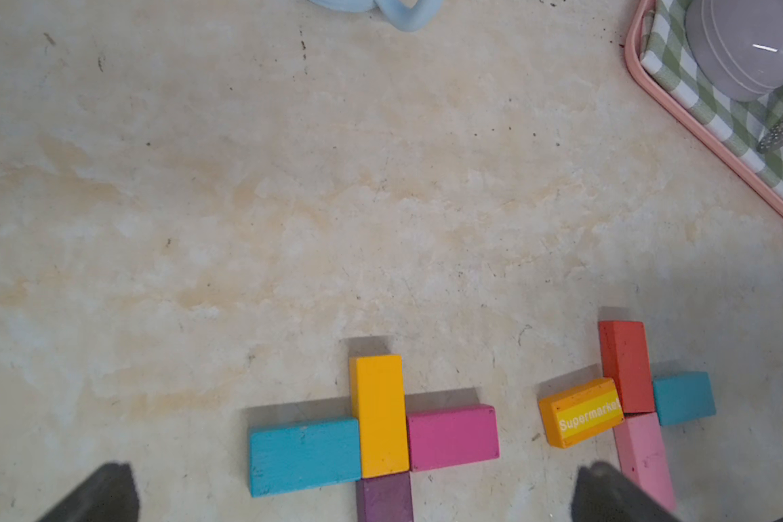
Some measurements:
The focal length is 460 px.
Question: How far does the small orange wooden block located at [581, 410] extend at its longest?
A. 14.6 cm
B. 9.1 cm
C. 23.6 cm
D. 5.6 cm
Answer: D. 5.6 cm

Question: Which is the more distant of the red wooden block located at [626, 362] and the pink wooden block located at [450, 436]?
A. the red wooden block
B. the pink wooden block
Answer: A. the red wooden block

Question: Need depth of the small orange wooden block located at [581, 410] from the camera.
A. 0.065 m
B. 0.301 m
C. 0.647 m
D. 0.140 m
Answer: B. 0.301 m

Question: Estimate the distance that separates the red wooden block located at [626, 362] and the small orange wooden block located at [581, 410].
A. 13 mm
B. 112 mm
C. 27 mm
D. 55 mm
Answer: D. 55 mm

